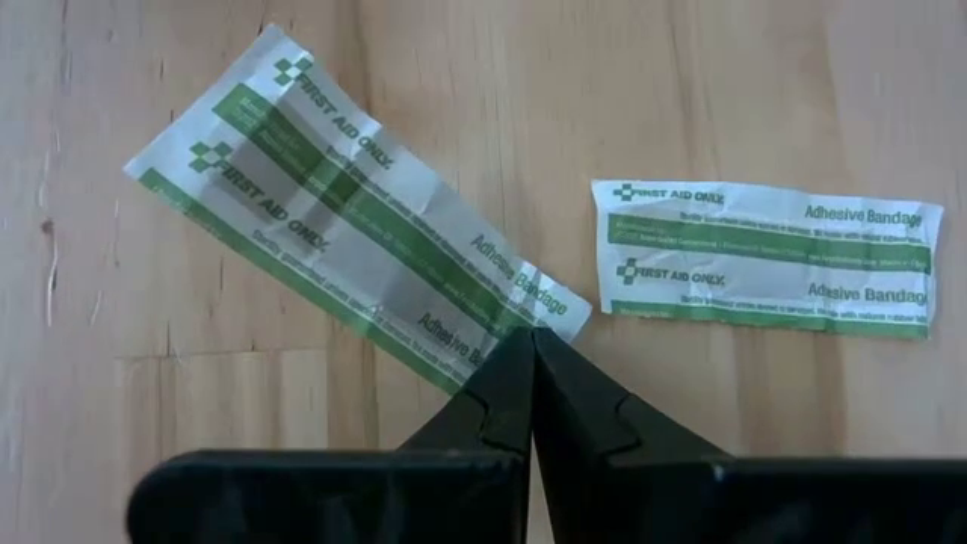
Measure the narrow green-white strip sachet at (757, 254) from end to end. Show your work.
Actual size ≈ 8.5 cm
Opposite edges: (597, 241), (934, 270)
Apparent size = sqrt((934 - 597)^2 + (270 - 241)^2) = 338 px
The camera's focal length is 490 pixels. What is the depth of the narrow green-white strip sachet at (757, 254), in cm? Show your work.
Distance = focal length * actual size / apparent size = 490 * 8.5 / 338 = 12.3 cm
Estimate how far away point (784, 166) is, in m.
0.129
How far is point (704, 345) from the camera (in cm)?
12.6
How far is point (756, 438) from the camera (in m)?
0.123
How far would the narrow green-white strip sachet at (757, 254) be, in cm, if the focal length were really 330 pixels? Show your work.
Distance = focal length * actual size / apparent size = 330 * 8.5 / 338 = 8.3 cm
